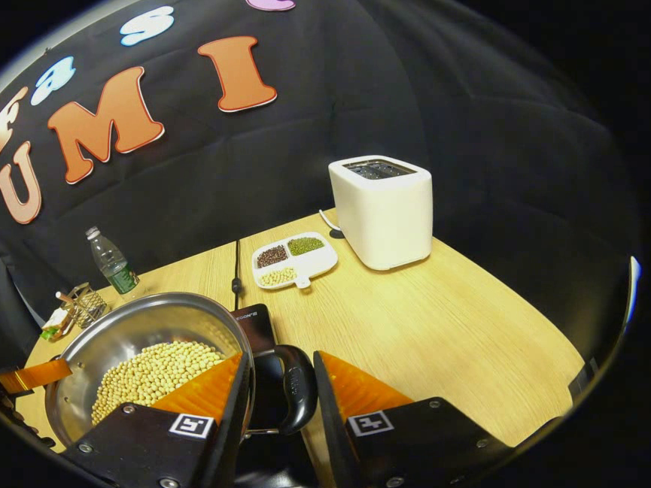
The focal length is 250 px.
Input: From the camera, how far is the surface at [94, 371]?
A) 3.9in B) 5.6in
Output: B) 5.6in
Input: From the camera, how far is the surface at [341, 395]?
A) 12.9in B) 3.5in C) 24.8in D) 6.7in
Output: B) 3.5in
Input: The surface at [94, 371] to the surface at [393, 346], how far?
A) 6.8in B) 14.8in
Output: B) 14.8in
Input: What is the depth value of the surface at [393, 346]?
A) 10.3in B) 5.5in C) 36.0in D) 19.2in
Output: A) 10.3in
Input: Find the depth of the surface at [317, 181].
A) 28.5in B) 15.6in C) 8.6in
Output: A) 28.5in
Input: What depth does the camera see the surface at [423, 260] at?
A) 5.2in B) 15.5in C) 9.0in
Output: B) 15.5in
